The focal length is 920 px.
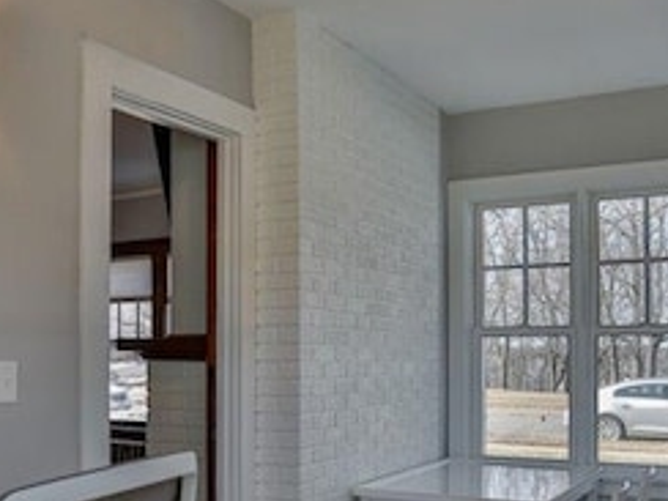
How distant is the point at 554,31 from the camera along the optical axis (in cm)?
420

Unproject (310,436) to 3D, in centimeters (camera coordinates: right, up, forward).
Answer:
(-10, -77, 375)

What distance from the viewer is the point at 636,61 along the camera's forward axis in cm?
464

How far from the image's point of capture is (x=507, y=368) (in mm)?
5318

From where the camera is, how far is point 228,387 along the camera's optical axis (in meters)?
3.72

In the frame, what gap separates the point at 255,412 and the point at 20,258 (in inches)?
54.1

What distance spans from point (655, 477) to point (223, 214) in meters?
2.70

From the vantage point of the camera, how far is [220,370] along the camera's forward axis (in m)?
3.75

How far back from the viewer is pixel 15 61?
272 cm

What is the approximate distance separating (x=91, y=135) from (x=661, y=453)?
11.4 ft

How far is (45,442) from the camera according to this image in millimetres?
2702

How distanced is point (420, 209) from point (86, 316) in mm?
2545

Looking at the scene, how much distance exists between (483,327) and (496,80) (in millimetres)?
1379

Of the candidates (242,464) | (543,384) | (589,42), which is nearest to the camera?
(242,464)

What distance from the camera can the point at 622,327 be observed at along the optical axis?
5.07m

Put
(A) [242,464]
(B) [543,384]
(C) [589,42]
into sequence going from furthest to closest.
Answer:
(B) [543,384]
(C) [589,42]
(A) [242,464]

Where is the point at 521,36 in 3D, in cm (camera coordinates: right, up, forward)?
(80, 92, 426)

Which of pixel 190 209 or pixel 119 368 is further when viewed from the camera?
pixel 119 368

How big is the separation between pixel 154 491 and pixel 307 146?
2.61 meters

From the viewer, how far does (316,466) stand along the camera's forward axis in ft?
12.4

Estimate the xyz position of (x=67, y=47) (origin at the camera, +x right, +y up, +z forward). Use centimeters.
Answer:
(-85, 63, 293)

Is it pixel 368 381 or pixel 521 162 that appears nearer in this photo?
pixel 368 381

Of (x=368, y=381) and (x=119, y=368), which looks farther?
(x=119, y=368)
